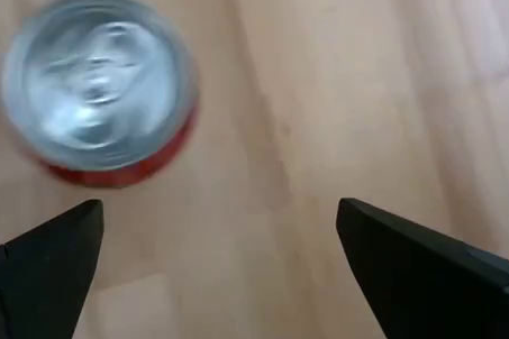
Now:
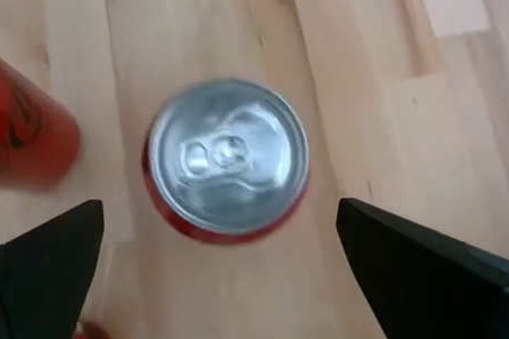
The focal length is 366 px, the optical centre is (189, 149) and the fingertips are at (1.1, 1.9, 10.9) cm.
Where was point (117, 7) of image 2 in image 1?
out of view
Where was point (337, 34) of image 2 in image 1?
out of view
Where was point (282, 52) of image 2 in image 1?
out of view
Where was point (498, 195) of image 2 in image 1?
[408, 116]
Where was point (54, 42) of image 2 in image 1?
out of view
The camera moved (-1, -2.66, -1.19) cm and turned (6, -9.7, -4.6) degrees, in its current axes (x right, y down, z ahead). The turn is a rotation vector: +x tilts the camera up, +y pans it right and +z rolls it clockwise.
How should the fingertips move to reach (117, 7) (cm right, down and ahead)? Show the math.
Match in image 1: out of view, so can't triangulate
Estimated depth ~ 26.9 cm
Right of the camera ~ -5.4 cm
Down from the camera ~ -10.6 cm
Offset = (right, down, depth) - fingertips = (-5.4, -10.6, 26.9) - (1.1, 1.9, 10.9) = (-6.5, -12.5, 16.0) cm
Would the fingertips close on that exact spot? no
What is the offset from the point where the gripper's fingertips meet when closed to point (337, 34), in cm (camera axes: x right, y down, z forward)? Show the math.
Match in image 1: out of view, so can't triangulate
Estimated depth ~ 26.1 cm
Right of the camera ~ 10.7 cm
Down from the camera ~ -8.3 cm
Offset = (right, down, depth) - fingertips = (10.7, -8.3, 26.1) - (1.1, 1.9, 10.9) = (9.6, -10.2, 15.2) cm
Would the fingertips close on that exact spot? no
